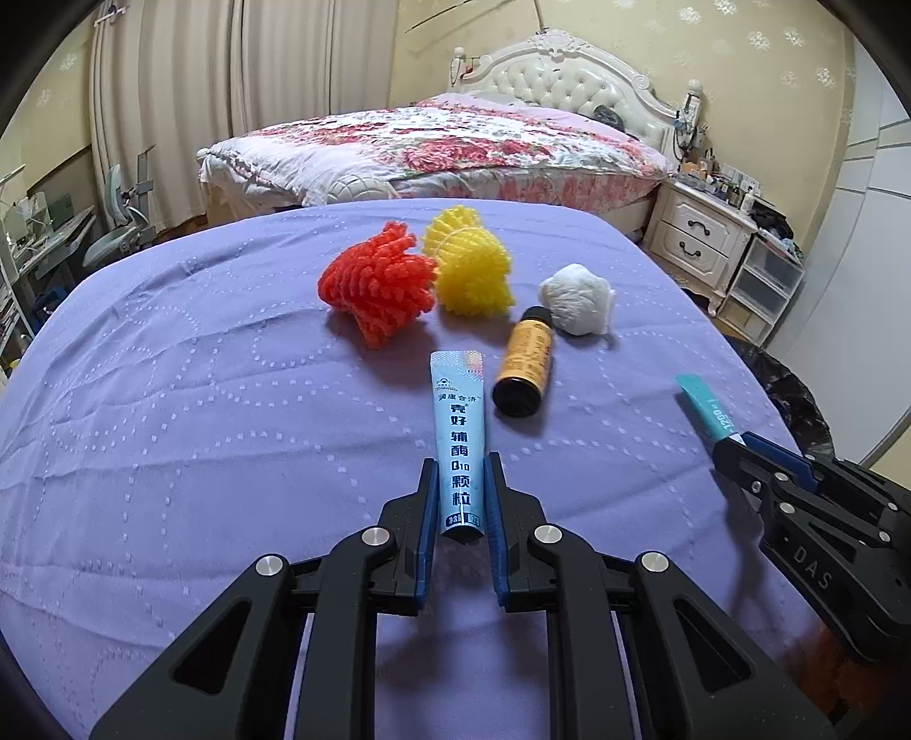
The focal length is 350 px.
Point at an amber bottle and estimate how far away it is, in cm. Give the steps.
Pixel: (522, 365)
Endpoints: (504, 354), (551, 370)
Size in the image = √((551 − 504)² + (370 − 354)²) = 50 px
Actual size ≈ 2.4 cm
Depth = focal length × actual size / size in the image = 350 × 2.4 / 50 = 16.8 cm
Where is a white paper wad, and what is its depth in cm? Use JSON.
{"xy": [577, 299], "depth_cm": 19.5}
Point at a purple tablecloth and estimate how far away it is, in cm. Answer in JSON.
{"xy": [171, 427], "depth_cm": 13.8}
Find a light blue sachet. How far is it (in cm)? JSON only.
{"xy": [459, 433], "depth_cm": 12.6}
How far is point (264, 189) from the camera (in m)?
0.545
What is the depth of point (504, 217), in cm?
33.8
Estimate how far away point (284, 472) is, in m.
0.133
